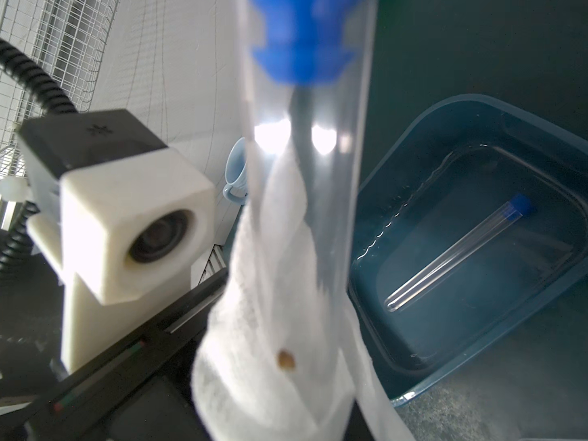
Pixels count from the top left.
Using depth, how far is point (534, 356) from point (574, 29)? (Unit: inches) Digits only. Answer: 10.4
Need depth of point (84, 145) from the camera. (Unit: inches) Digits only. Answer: 2.8
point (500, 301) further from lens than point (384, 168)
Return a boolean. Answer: false
